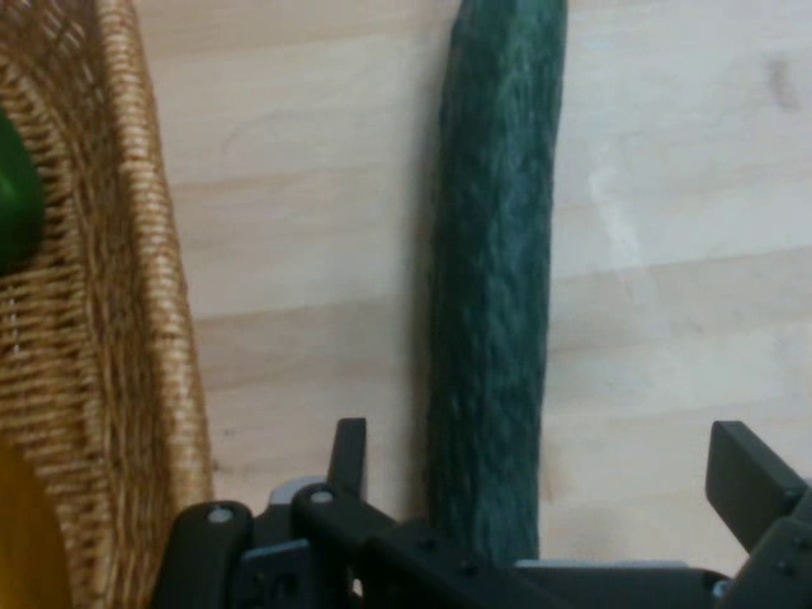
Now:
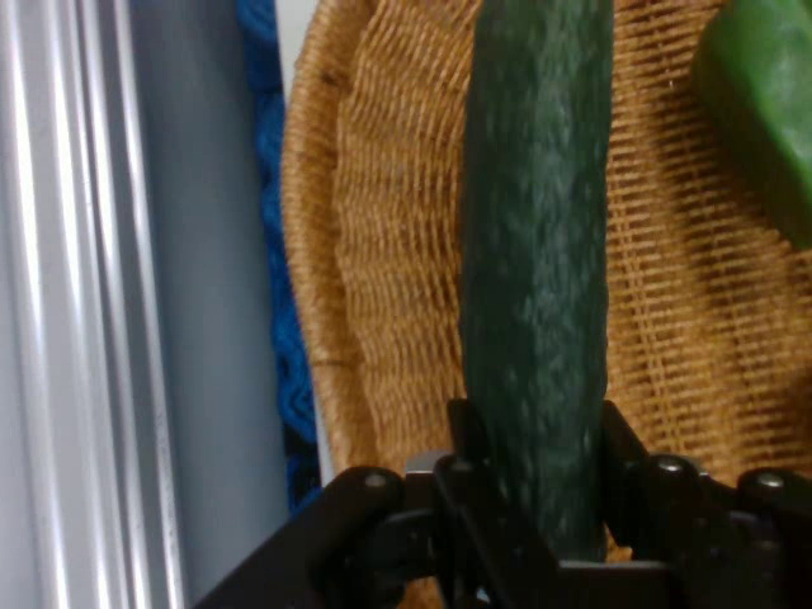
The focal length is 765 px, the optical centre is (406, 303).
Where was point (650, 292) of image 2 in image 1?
out of view
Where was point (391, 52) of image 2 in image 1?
out of view
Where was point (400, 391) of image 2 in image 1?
out of view
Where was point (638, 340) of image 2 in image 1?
out of view
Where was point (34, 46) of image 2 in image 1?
out of view
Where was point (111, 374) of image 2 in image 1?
out of view
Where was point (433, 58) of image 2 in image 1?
out of view
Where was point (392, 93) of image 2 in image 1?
out of view
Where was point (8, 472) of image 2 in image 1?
out of view
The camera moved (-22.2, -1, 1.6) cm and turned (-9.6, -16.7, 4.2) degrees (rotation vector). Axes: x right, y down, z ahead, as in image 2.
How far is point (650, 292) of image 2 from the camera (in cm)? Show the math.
Match in image 1: out of view, so can't triangulate
Depth by eye ≈ 28.4 cm
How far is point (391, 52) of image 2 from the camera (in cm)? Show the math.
Match in image 1: out of view, so can't triangulate
Depth by eye ≈ 27.7 cm
